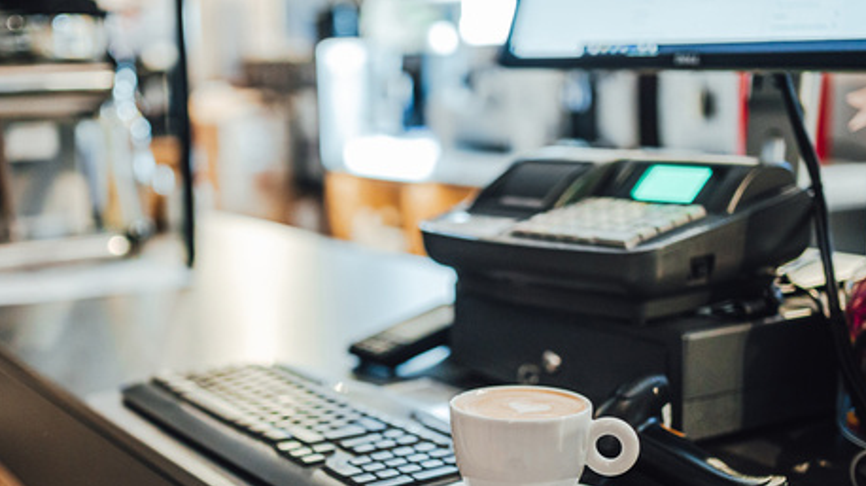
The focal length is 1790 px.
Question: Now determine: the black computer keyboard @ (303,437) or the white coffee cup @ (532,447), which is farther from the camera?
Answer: black computer keyboard

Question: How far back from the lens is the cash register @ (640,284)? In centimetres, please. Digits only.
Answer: 139

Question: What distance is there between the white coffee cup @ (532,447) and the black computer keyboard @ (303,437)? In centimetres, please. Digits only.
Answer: 30

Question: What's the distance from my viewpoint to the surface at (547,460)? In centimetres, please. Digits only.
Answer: 116

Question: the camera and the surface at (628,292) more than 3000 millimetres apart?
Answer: no

